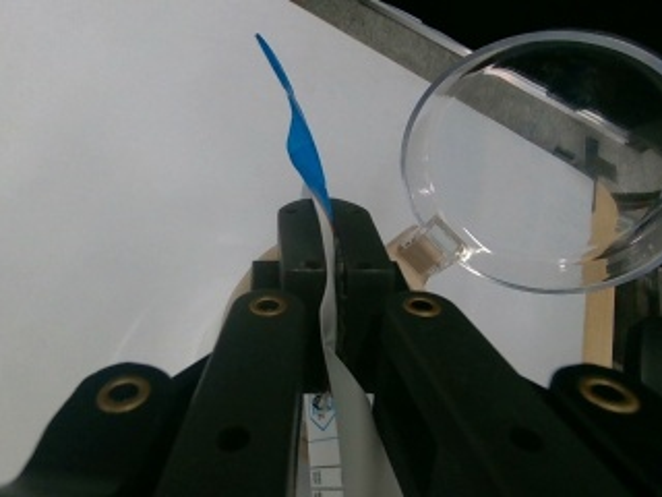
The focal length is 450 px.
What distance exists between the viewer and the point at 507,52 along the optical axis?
12.9cm

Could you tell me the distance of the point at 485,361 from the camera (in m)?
0.07

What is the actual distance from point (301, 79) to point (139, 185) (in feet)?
0.46

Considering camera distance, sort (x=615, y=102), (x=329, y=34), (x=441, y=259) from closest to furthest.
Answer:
(x=615, y=102)
(x=441, y=259)
(x=329, y=34)

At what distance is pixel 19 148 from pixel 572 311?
36.7 centimetres

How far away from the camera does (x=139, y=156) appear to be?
0.25m

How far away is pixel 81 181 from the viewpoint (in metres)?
0.23

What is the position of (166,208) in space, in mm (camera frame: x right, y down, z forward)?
(-92, -23, 243)

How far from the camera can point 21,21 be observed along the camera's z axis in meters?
0.25

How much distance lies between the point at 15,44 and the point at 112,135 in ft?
0.27

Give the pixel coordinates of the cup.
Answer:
[565, 156]

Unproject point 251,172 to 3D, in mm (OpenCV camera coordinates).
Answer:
(-49, -46, 272)

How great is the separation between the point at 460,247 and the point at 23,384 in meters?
0.19

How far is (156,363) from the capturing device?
211 millimetres

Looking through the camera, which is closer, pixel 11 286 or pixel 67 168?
pixel 11 286

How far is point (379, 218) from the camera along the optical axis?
0.30 meters

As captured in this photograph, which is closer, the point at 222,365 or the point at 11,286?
the point at 222,365

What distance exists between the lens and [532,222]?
34.8cm
